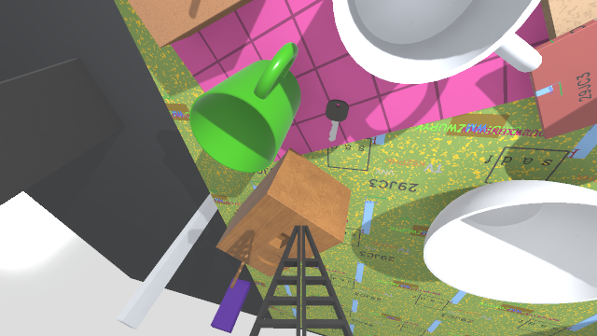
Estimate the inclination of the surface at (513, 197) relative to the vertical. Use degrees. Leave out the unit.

10

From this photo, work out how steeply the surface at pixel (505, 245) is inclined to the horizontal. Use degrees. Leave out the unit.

45

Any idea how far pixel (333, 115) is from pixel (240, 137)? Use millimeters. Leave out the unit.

96

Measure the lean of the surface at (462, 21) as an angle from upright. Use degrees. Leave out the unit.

0

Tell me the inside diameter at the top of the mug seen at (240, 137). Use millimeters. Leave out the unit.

71

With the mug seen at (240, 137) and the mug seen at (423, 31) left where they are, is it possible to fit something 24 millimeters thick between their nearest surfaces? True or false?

True.

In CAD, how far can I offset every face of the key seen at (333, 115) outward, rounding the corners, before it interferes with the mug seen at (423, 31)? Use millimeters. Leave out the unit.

57

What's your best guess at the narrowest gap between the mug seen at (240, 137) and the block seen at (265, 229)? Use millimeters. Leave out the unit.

32

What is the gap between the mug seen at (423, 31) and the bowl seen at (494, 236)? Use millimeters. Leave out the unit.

92

